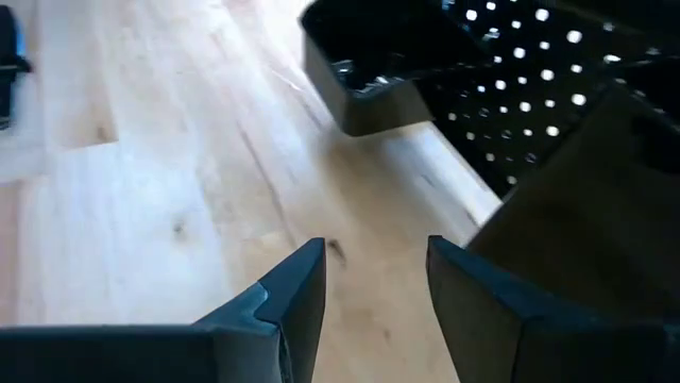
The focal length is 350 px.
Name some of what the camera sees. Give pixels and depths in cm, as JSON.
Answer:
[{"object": "black holder box", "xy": [366, 75], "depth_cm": 26.1}]

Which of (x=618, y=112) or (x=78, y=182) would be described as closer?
(x=618, y=112)

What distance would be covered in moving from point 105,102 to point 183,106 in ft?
0.191

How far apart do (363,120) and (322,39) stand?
0.228 feet

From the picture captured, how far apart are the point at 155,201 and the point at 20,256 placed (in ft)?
0.240

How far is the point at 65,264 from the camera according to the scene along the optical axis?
0.193 m

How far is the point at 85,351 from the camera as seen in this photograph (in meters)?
0.035

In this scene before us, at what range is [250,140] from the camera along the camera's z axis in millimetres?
282

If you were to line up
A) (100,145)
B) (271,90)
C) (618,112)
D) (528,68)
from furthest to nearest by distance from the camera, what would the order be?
1. (271,90)
2. (100,145)
3. (528,68)
4. (618,112)

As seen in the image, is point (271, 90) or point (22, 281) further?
point (271, 90)

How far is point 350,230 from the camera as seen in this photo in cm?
24.8

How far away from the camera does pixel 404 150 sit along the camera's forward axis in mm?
314

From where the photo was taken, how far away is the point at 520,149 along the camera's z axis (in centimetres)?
24.2

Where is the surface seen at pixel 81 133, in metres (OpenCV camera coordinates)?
(-0.196, -0.044, 0.252)

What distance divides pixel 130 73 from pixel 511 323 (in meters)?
0.352

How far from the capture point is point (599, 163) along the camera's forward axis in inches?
5.23

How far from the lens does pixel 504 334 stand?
0.207 ft

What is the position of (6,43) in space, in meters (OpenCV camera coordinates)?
(-0.277, -0.122, 0.279)
